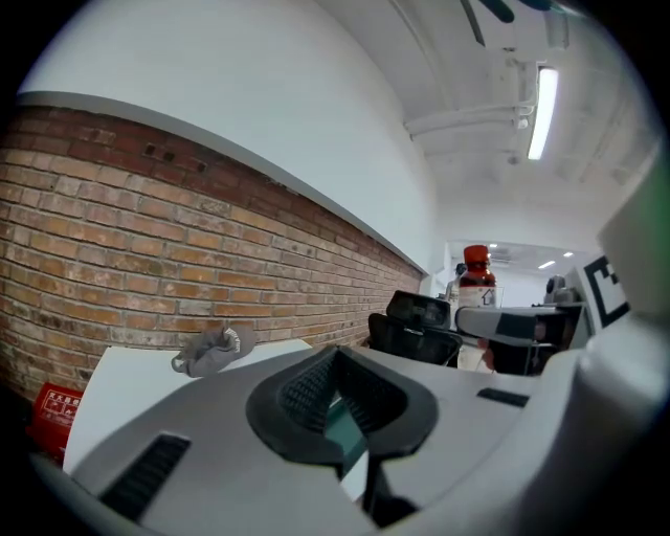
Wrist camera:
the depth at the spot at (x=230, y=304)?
20.6 inches

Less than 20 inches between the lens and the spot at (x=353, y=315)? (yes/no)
no

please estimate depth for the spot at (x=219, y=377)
2.4 inches

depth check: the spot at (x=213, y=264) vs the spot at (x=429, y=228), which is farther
the spot at (x=429, y=228)

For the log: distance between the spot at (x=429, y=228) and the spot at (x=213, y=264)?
104.3 inches

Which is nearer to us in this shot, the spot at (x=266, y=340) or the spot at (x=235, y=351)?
the spot at (x=235, y=351)

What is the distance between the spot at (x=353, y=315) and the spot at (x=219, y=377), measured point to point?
44.8 inches

